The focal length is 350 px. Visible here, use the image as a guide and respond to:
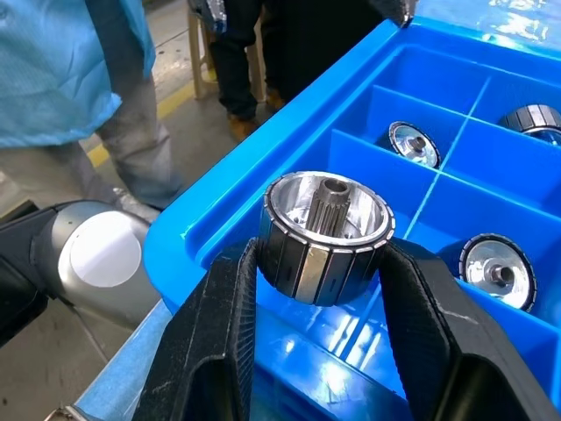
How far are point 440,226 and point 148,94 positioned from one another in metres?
0.721

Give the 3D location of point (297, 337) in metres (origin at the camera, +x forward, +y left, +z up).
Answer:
(0.098, -0.006, -0.036)

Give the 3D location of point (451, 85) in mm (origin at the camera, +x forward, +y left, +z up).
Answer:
(222, -114, 81)

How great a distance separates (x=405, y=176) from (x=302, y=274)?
0.100 metres

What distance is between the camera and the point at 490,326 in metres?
0.063

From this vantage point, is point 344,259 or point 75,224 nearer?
point 344,259

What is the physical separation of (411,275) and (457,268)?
0.262 ft

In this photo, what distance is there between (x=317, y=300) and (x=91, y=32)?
1.897 feet

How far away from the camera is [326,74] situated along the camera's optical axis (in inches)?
7.27

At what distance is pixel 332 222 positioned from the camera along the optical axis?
9.2 centimetres

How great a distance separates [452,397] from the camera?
0.204ft

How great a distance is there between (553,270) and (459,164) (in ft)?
0.241

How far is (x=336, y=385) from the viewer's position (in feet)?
0.292

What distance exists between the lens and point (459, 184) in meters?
0.154

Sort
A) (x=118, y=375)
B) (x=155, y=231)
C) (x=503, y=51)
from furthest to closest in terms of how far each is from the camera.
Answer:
1. (x=503, y=51)
2. (x=118, y=375)
3. (x=155, y=231)

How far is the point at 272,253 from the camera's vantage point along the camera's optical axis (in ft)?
0.296

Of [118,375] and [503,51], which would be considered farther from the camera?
[503,51]

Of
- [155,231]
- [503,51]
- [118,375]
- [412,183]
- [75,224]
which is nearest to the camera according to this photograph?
[155,231]

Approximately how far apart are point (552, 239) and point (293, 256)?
0.128 m

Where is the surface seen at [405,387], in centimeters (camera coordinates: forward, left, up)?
(7.5, -2.8, -3.9)

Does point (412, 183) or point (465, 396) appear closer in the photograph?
point (465, 396)

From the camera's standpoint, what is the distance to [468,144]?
0.188 meters

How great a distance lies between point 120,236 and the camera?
0.271 m
